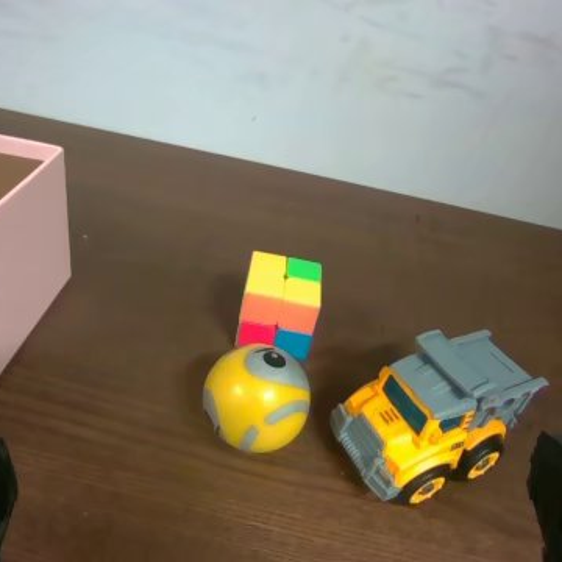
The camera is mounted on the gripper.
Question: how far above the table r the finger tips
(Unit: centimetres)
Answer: 15.8 centimeters

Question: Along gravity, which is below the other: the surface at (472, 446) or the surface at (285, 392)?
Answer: The surface at (472, 446)

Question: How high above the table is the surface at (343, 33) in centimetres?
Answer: 15.3 centimeters

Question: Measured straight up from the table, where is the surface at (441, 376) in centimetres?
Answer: 6.2 centimeters

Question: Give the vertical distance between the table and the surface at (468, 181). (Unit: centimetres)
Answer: 2.3 centimeters

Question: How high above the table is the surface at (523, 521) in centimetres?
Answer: 0.0 centimeters

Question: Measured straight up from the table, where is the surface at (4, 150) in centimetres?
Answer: 9.3 centimeters

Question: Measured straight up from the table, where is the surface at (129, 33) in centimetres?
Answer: 11.1 centimeters

